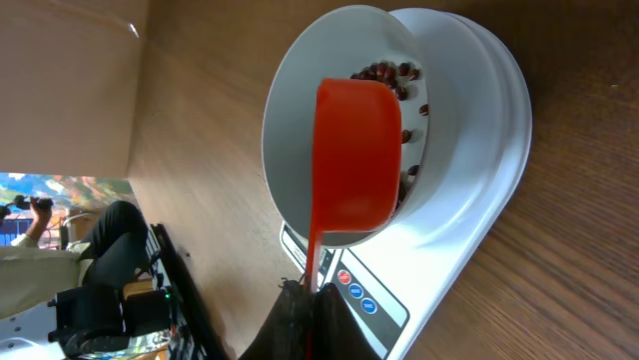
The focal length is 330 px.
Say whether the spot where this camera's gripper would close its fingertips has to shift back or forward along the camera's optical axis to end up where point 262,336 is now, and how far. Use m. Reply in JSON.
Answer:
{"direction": "back", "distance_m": 0.032}

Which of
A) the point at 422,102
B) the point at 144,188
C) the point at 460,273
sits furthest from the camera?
the point at 144,188

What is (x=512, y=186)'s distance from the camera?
0.16 m

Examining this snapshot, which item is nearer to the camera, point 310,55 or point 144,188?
point 310,55

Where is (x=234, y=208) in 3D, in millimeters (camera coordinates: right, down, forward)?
(-108, 38, 423)

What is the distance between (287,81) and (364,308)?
6.47 inches

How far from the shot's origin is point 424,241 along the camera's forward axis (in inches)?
7.19

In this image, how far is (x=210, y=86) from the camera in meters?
0.49

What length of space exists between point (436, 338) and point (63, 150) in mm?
963

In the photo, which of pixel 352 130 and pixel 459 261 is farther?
pixel 459 261

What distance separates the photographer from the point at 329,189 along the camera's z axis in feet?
0.32

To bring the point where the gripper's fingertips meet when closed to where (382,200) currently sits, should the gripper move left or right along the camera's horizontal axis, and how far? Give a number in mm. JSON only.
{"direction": "right", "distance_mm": 20}

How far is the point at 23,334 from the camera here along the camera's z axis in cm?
38.8

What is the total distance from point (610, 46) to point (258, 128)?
31.0 centimetres

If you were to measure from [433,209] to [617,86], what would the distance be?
9.8cm

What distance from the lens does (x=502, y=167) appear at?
156 mm

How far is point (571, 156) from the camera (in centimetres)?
15.8

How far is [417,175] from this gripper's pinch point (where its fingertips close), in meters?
0.06

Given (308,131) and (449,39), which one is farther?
(308,131)

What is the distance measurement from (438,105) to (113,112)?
0.93 m

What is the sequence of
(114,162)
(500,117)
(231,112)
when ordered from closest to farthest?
1. (500,117)
2. (231,112)
3. (114,162)

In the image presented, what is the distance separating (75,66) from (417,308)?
2.996ft

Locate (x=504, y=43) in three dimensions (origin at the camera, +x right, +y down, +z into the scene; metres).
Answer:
(0.107, -0.077, 0.182)

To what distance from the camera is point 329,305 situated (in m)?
0.07

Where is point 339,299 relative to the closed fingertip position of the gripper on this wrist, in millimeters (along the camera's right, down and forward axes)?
(6, -5, -15)

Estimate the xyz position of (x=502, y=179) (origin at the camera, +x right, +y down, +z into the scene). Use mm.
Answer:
(92, 0, 159)

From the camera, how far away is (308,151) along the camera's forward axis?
22.0cm
